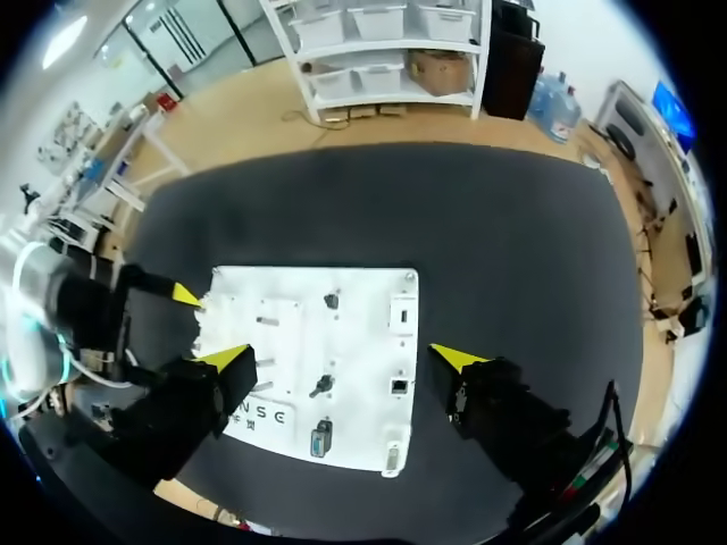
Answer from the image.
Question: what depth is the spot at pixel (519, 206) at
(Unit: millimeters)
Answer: roughly 276 mm

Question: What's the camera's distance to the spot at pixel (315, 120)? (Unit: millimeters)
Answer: roughly 1393 mm

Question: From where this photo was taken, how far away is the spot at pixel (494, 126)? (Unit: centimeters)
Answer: roughly 114.7 cm

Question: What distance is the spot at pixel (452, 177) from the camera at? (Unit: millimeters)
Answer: roughly 311 mm

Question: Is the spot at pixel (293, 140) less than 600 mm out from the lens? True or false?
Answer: false

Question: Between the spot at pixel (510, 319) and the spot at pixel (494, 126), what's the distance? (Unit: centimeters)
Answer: roughly 151.4 cm

